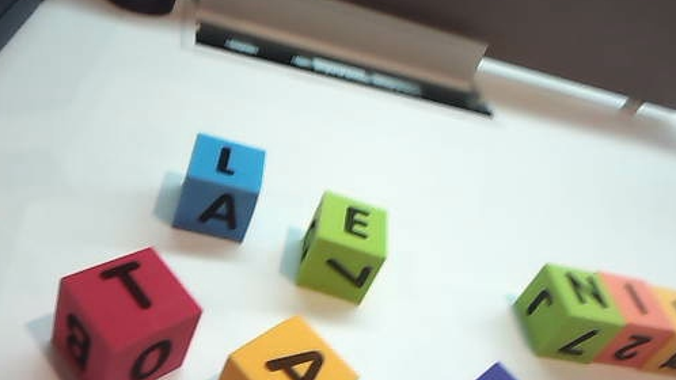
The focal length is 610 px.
**Question:** If you crop this photo a little at a time from the bottom edge, which of the blue block located at 226,170 or the red cube located at 126,316 gets cut off first?
**Answer:** the red cube

**Question:** Which of the blue block located at 226,170 or the red cube located at 126,316 has the larger y coordinate if y increases downward in the image?
**Answer:** the red cube

**Question:** Moving the blue block located at 226,170 which way, left or right, would make it more off-centre in the picture?
**Answer:** left

**Question:** Scanning the photo from its left edge to its right, does the centre come after or before the blue block located at 226,170?
**Answer:** after

